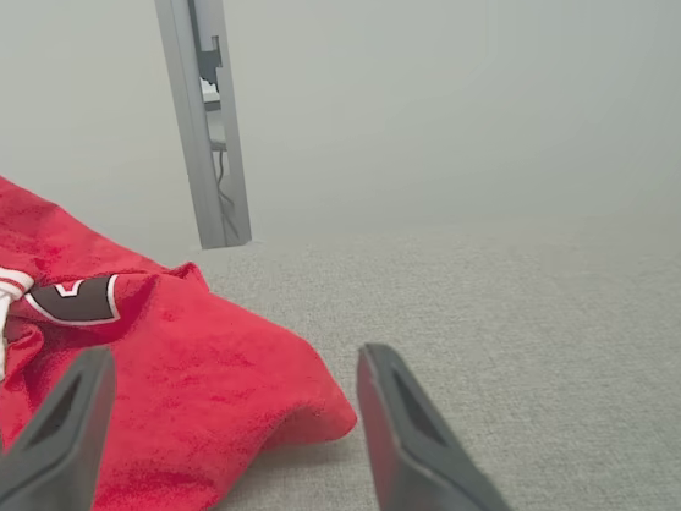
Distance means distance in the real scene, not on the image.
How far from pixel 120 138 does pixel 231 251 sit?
0.337 m

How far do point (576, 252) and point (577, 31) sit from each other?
373 mm

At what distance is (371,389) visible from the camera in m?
0.099

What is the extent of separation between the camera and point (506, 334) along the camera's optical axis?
0.345 m

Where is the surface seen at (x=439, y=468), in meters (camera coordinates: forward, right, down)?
(0.082, 0.012, 0.028)

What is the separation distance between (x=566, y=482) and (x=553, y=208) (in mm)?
592

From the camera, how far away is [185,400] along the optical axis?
246mm

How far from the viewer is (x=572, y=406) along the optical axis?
29.2cm

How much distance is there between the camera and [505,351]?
0.332m

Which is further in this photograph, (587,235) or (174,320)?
(587,235)

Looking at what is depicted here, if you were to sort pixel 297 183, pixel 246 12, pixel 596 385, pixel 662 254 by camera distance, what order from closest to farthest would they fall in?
pixel 596 385 < pixel 662 254 < pixel 246 12 < pixel 297 183

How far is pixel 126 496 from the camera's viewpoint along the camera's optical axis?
0.226 m

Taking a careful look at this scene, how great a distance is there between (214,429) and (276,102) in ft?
1.785

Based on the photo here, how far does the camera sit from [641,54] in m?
0.727

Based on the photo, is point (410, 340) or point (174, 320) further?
point (410, 340)

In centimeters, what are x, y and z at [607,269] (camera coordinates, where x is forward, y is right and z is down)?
(41.5, 16.3, 0.9)

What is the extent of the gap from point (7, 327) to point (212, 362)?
0.106m

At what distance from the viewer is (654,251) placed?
0.438 meters

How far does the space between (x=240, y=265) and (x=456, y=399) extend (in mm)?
207

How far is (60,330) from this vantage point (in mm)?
278

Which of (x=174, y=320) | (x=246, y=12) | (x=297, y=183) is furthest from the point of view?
(x=297, y=183)

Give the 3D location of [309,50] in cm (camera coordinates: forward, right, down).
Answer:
(69.6, -3.5, -23.1)

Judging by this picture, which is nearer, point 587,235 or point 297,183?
point 587,235
